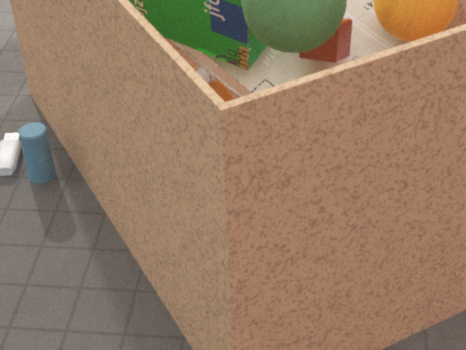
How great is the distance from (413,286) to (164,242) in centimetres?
15.3

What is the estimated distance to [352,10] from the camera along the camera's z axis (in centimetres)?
65.5

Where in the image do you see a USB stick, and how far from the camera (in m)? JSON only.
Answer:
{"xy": [9, 154], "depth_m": 0.702}

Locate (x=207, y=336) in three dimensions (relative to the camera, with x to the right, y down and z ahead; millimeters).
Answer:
(-15, 95, 510)

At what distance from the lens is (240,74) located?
633mm

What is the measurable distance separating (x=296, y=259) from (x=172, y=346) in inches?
5.47

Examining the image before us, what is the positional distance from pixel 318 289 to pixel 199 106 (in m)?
0.141

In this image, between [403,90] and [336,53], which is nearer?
[403,90]

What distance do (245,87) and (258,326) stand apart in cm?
21.6

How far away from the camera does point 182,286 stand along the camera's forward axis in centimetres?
52.4

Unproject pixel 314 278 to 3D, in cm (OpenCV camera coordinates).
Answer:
(4.4, 5.6, 47.0)

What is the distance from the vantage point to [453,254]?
0.524 m

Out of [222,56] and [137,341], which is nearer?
[137,341]

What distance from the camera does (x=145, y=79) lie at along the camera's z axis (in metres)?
0.456

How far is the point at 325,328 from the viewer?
0.502m

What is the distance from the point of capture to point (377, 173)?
446 mm

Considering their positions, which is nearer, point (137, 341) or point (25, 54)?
point (137, 341)

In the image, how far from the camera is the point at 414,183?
46.6 cm
